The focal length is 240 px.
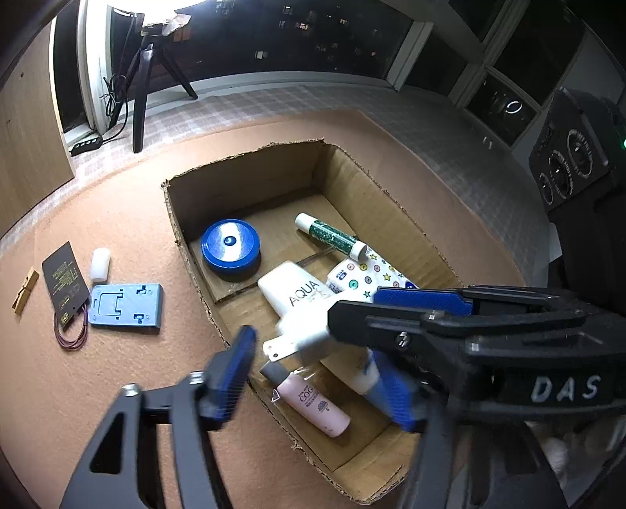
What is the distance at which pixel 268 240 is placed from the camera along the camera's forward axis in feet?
0.71

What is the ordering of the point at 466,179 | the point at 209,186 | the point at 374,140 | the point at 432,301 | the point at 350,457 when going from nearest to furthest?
1. the point at 432,301
2. the point at 350,457
3. the point at 209,186
4. the point at 374,140
5. the point at 466,179

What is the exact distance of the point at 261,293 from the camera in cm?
19.4

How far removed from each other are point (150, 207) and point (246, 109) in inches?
10.42

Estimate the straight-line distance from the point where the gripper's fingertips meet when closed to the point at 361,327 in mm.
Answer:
37

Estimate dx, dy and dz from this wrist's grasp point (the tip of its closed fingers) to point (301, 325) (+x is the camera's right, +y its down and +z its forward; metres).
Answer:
(-0.007, 0.000, 0.009)

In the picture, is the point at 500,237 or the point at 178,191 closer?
the point at 178,191

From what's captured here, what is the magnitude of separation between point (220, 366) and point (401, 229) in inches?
7.24

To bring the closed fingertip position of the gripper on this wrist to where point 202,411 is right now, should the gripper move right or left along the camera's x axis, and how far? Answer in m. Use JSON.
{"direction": "left", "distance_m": 0.037}

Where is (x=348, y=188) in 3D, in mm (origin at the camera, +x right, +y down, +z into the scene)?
(34, -80, 235)

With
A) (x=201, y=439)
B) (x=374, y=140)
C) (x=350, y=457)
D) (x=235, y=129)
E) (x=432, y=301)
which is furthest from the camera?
(x=374, y=140)

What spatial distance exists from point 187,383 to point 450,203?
42.3 cm

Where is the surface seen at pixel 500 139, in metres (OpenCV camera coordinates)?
(1.070, -0.730, 0.928)

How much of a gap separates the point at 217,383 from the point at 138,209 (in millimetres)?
227

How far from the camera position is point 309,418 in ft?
0.45

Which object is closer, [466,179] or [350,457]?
[350,457]

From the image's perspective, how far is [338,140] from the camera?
1.143 feet

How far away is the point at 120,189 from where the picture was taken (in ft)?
0.68

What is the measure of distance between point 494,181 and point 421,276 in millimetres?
581

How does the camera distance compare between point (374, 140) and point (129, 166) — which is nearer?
point (129, 166)

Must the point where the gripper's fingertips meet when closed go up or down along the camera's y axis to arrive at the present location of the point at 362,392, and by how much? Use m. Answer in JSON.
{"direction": "down", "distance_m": 0.053}

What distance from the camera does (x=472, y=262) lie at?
0.972 ft

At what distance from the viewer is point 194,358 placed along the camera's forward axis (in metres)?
0.16

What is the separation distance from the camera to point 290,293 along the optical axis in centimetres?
17.4

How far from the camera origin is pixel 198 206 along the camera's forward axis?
0.624 ft

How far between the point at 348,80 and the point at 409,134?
0.976ft

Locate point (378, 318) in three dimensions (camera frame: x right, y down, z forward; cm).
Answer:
(2.6, 2.1, 9.4)
